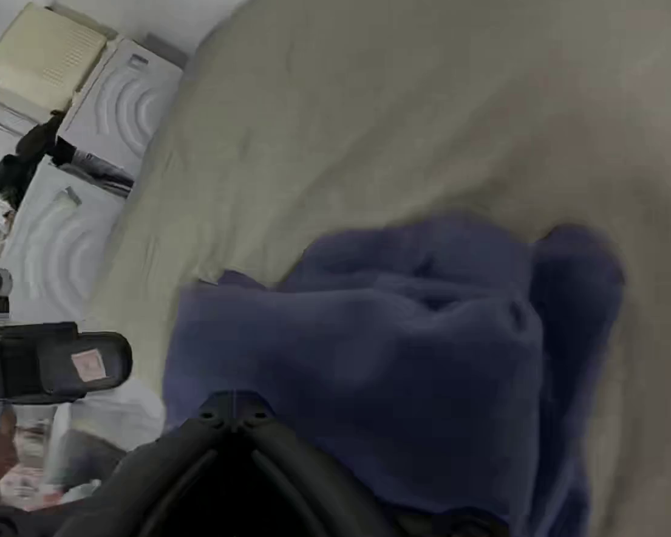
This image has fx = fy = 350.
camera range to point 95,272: 93.8 cm
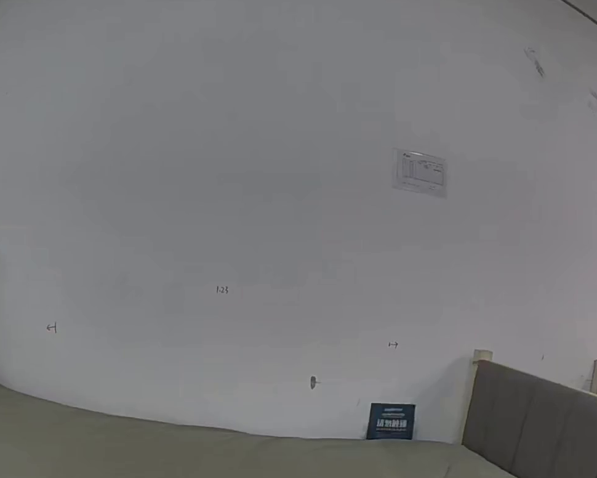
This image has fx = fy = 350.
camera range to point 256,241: 117.3 cm
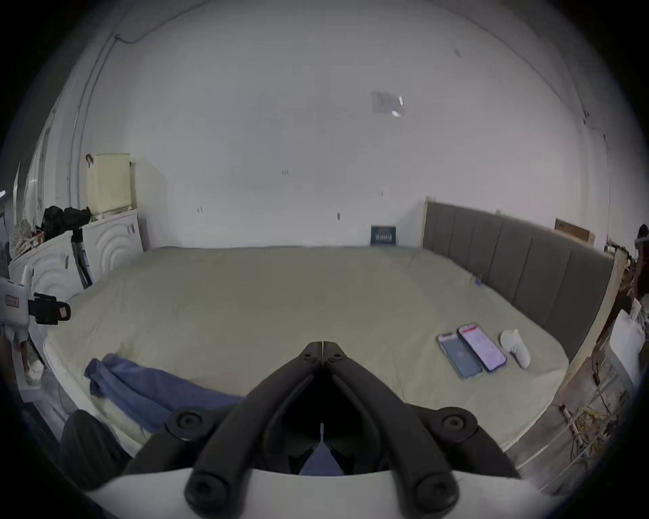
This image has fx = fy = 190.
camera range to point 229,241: 123.4 cm
